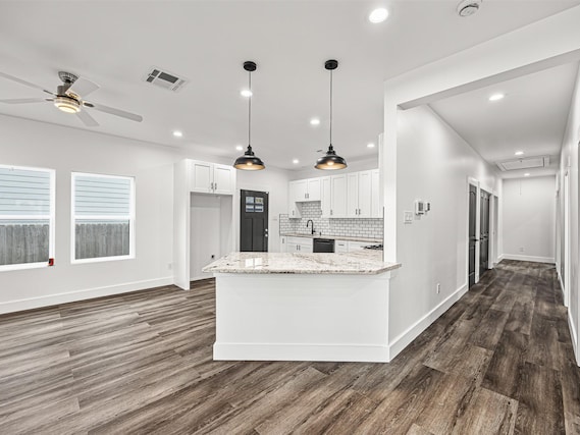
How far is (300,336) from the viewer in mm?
2582

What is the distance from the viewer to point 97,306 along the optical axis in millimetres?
4091

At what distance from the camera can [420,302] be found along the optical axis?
128 inches

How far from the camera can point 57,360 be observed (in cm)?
258

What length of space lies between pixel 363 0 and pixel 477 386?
9.73ft

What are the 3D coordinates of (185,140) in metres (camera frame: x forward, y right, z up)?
(4.91, -1.88, 1.38)

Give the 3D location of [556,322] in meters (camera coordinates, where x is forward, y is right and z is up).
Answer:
(3.63, 3.42, -1.35)

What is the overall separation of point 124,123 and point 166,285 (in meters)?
2.96

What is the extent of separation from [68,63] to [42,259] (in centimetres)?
308

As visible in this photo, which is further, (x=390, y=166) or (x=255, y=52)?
(x=390, y=166)

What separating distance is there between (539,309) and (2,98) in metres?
7.64

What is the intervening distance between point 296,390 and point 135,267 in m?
3.96

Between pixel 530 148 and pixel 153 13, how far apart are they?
6673 mm

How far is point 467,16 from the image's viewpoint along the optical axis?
1899 millimetres

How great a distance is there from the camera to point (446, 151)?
4.04 m

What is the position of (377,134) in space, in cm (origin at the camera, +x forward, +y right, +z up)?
(458, 144, 136)

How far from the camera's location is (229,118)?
384cm

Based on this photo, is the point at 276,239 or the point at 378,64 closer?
the point at 378,64

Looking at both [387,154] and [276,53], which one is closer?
[276,53]

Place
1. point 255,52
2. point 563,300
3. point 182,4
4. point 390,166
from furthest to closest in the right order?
point 563,300
point 390,166
point 255,52
point 182,4

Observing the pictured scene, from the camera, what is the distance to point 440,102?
3.38m

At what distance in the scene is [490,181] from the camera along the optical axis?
7.10 meters

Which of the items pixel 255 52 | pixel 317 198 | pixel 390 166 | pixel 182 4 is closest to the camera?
pixel 182 4
